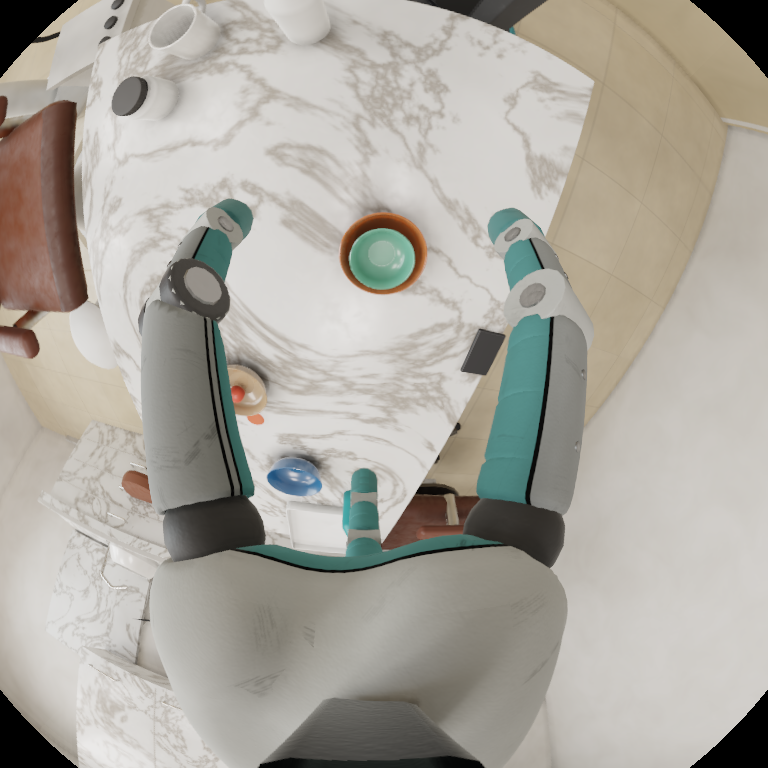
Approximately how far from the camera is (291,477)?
0.78m

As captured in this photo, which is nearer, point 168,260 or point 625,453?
point 168,260

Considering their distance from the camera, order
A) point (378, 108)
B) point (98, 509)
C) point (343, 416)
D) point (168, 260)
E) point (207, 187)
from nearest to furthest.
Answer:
point (378, 108) < point (207, 187) < point (168, 260) < point (343, 416) < point (98, 509)

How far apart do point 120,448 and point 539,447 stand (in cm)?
280.9

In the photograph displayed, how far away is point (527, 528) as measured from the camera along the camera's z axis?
0.04 m

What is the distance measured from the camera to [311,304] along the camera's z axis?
0.47 metres

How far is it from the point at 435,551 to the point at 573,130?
551 millimetres

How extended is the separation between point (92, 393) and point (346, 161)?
2.67m

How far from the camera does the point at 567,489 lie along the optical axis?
0.134 feet

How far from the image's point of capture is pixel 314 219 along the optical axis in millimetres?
377

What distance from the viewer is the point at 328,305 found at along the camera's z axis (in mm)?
472

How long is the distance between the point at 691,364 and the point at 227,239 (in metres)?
2.12

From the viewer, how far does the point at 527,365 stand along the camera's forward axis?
0.05 metres

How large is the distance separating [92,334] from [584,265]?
226.0 cm

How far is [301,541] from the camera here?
3.867ft

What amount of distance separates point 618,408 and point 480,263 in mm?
2000

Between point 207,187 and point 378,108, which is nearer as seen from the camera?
point 378,108

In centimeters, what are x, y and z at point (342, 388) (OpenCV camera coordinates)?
(-8.4, 0.9, 59.1)

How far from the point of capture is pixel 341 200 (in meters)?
0.36

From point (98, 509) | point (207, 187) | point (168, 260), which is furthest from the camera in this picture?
point (98, 509)

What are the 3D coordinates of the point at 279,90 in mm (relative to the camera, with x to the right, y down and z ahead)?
(-141, -397, 240)

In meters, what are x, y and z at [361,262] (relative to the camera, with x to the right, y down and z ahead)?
(-0.033, -0.177, 0.407)
